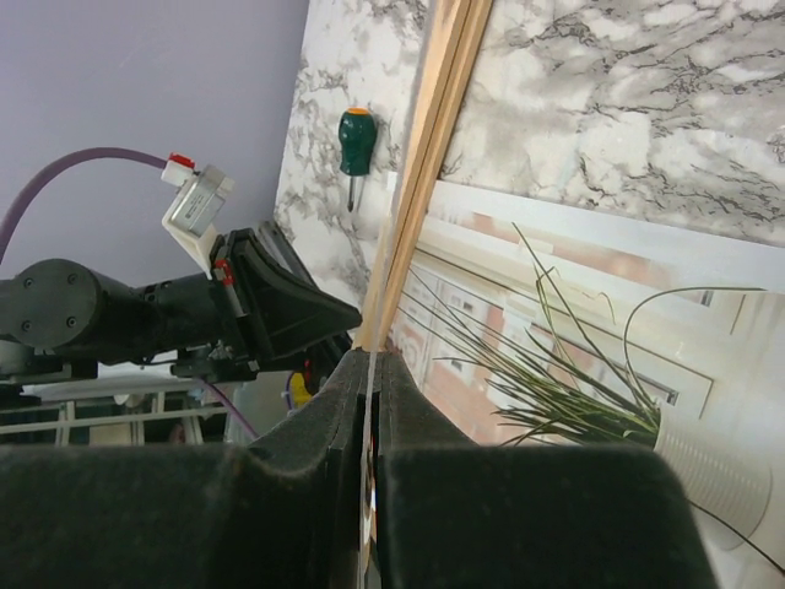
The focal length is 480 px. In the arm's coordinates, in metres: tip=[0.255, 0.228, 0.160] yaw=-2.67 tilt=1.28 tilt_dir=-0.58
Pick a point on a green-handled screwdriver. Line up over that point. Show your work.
Green-handled screwdriver: at (358, 125)
Where the gripper would land: (645, 354)
Error right in the picture ≈ -0.244 m
Error up in the picture ≈ 0.208 m
Picture right, in the arm's axes = (cos(yaw), sin(yaw)) = (cos(-2.67), sin(-2.67)) = (-0.891, -0.454)
Picture up, in the arm's axes = (-sin(yaw), cos(yaw)) = (0.454, -0.891)
Move = error right · picture right + error up · picture up = -0.244 · (-0.891, -0.454) + 0.208 · (0.454, -0.891) = (0.312, -0.075) m
Goal = tip + move = (0.255, 0.228) + (0.312, -0.075) = (0.567, 0.153) m
Length of the move = √(0.312² + (-0.075)²) = 0.321 m
Lined up already (within 0.02 m)? 0.321 ≥ 0.02, so no
